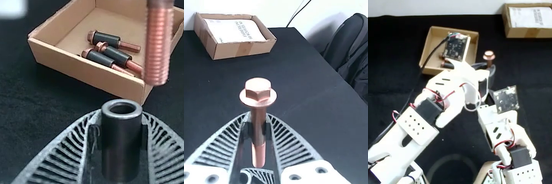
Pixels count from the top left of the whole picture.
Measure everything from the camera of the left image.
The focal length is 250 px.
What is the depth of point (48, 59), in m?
0.31
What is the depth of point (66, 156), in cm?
9.8
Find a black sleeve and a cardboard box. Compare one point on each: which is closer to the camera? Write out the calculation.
Black sleeve: at (121, 140), depth ~ 11.6 cm
Cardboard box: at (86, 71), depth ~ 29.1 cm
Comparison: 11.6 < 29.1
Closer to the camera: black sleeve
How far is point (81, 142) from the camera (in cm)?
10.5
